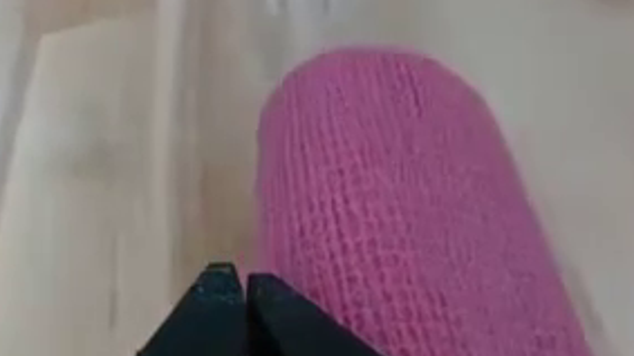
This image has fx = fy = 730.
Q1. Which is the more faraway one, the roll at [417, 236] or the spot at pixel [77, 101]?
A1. spot at pixel [77, 101]

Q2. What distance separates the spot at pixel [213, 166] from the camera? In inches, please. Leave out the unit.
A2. 7

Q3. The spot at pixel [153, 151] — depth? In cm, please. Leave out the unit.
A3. 19

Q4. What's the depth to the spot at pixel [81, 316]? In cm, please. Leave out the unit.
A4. 16

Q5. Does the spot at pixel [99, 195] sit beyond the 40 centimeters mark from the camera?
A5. Nope.

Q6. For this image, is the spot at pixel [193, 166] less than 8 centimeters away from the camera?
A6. Nope.

